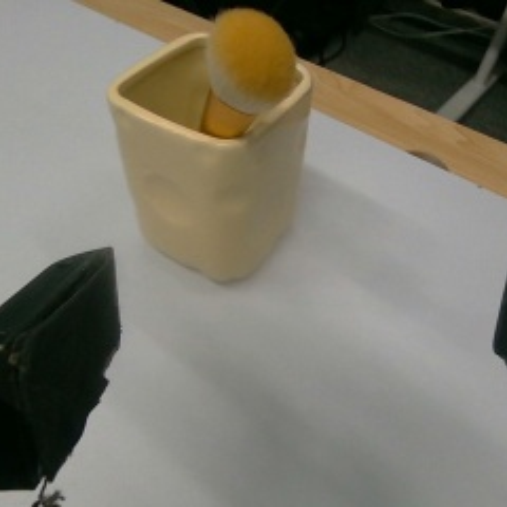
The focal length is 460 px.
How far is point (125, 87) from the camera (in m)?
0.225
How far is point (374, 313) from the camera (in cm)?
27.6
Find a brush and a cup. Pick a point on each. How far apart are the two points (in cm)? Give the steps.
Brush: at (243, 64), depth: about 15.3 cm
Cup: at (210, 172), depth: about 20.5 cm
Offset in the image plane: about 3.2 cm
Depth offset = 20.5 - 15.3 = 5.2 cm
Total distance = sqrt(offset in the image plane^2 + depth offset^2) = sqrt(3.2^2 + 5.2^2) = 6.1 cm
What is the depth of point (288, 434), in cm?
22.9
